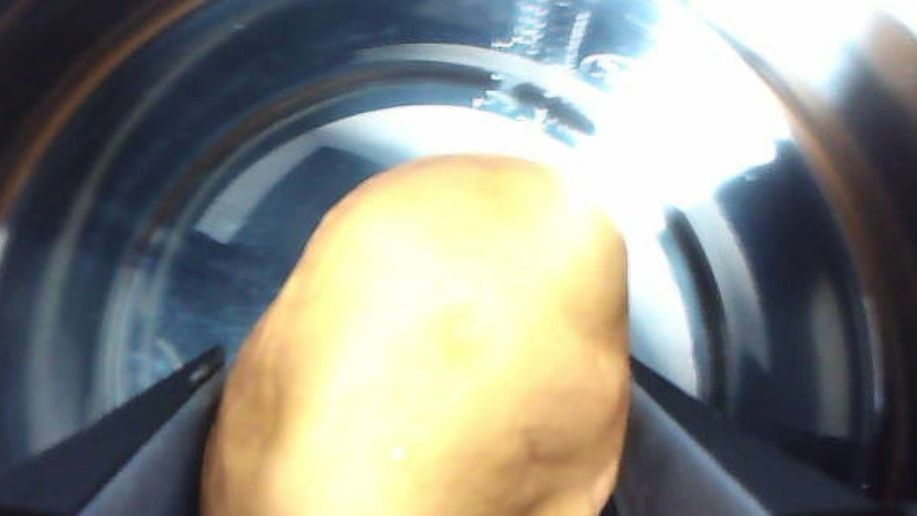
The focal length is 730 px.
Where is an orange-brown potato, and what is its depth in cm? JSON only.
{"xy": [432, 374], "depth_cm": 8.6}
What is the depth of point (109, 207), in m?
0.14
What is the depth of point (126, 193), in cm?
14.5
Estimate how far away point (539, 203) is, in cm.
10.1
